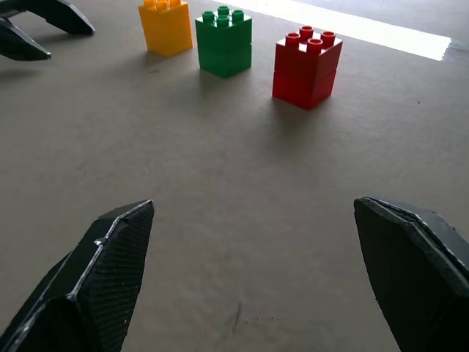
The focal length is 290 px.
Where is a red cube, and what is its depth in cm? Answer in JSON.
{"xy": [307, 66], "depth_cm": 18.9}
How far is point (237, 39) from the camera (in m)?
0.228
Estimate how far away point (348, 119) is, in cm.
19.8
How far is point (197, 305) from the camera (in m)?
0.120
